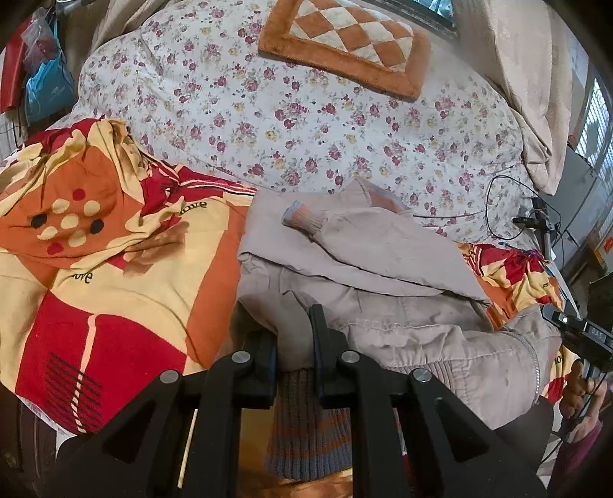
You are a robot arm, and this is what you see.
Question: the depth at the beige jacket at column 383, row 268? Tell me briefly.
Answer: That's 31.7 centimeters.

